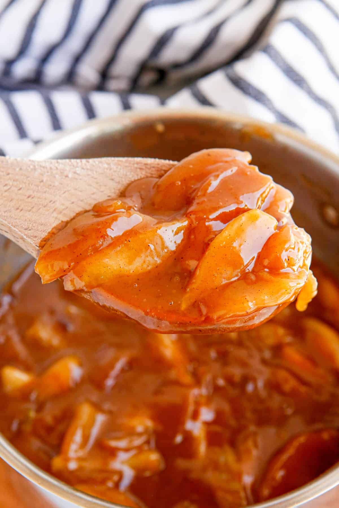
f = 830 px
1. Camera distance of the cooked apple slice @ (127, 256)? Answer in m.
About 0.209m.
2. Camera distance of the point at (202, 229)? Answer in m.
About 0.212m.
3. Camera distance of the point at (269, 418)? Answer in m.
About 0.267m.
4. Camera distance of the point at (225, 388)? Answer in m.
About 0.275m.
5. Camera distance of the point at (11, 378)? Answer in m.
About 0.270m.
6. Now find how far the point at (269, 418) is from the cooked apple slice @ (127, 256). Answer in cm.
About 8.9cm.
